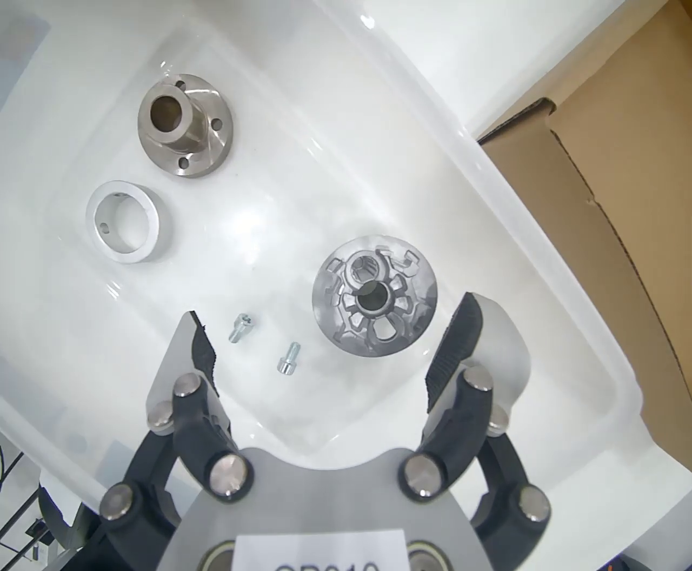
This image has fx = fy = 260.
[request] Is a finger opening of 8 cm too small for the round metal flange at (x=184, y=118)? Write 1 for yes and 0 for no.
[reply] 0
[request] Measured from the camera, is the small bolt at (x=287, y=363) farther or closer than the round metal flange?
[reply] farther
[request] Someone wants to drag the round metal flange to the round grey metal disc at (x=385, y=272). Do they drag it right or left in the picture?
[reply] right
[request] Which way, closer to the camera or farther from it, must the round grey metal disc be carried to arrive at the small bolt?
[reply] farther
